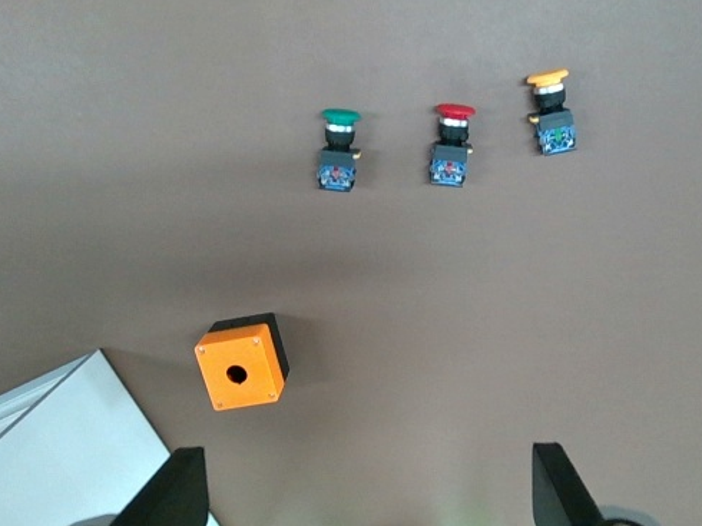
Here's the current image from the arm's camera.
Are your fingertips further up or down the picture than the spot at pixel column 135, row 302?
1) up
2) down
2)
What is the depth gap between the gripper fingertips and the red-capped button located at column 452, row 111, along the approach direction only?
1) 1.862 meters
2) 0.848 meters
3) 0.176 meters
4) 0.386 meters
4)
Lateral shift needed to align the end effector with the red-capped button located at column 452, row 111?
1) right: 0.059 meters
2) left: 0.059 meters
1)
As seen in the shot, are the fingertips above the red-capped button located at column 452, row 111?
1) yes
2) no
2)
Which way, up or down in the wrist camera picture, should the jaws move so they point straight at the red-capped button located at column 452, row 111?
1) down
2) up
2)
